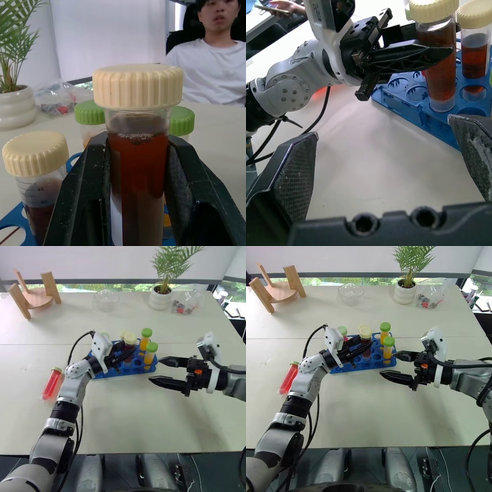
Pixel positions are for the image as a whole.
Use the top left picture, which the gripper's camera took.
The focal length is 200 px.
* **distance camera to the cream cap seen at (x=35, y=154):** 4.0 in
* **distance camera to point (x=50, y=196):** 4.4 in
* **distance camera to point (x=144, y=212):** 3.2 in
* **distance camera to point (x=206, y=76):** 36.4 in
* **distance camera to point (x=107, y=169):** 2.9 in
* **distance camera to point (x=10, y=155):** 4.0 in
